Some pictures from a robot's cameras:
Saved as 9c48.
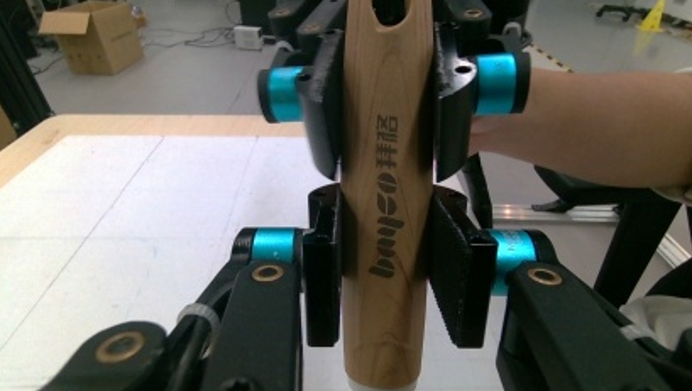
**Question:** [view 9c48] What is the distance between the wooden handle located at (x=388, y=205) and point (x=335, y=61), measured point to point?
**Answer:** Approximately 4.6 cm.

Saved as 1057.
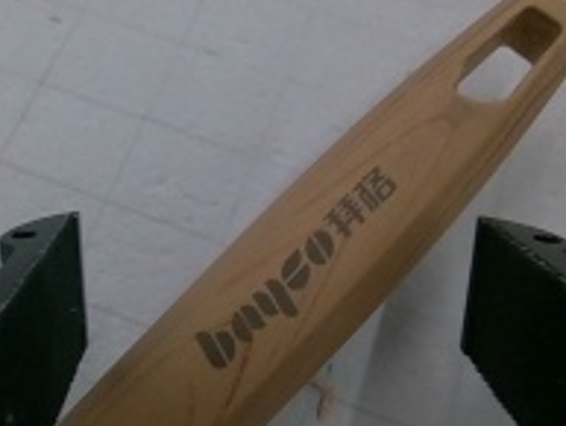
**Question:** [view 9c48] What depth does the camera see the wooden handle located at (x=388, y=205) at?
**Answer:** That's 8.4 cm.

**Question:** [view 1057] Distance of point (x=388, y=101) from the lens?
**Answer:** 11.3 cm, roughly.

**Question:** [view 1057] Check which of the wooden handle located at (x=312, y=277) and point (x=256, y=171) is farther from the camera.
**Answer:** Probably point (x=256, y=171).

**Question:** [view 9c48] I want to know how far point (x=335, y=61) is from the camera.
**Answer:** I'd say 10.3 cm.

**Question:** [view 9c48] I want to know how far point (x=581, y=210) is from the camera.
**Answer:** I'd say 147.0 cm.

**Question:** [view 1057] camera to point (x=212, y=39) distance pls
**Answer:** It's about 14.0 cm away.

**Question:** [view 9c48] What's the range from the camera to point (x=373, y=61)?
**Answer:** Estimated at 7.9 cm.

